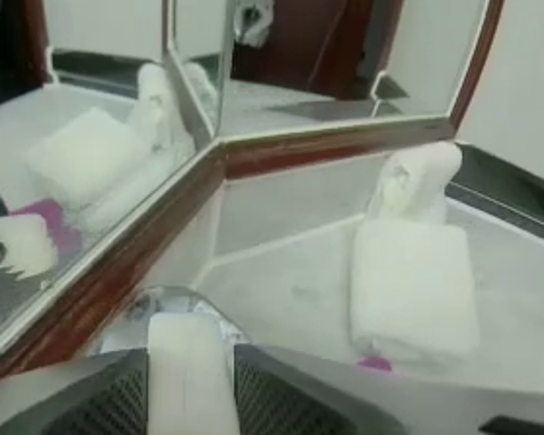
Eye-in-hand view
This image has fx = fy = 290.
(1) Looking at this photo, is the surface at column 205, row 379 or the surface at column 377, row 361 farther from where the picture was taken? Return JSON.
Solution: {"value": "surface at column 377, row 361"}
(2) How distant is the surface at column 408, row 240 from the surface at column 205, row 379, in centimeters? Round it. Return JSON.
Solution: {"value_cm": 25}
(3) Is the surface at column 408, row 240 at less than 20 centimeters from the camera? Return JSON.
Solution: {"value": false}
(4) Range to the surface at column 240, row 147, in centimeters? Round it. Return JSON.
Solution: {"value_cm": 22}
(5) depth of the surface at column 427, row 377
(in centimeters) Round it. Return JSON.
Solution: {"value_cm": 26}
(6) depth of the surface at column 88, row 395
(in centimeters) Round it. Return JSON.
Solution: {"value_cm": 6}
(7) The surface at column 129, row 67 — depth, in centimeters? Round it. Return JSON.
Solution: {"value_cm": 51}
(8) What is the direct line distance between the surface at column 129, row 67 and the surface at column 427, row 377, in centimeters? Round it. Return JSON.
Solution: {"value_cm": 67}
